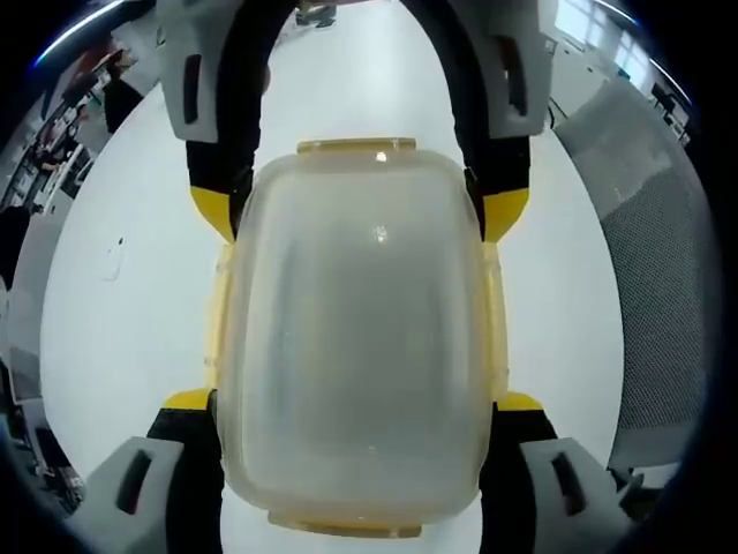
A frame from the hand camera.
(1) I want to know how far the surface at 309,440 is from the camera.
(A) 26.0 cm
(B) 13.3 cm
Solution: B
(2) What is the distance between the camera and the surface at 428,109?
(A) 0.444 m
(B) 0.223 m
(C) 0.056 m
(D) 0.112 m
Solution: B
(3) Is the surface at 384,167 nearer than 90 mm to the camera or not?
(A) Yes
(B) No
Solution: B
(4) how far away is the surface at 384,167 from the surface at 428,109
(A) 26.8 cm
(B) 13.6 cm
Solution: B
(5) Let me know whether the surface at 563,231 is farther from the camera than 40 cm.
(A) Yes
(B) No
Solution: B
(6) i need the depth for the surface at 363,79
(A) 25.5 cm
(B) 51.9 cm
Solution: A
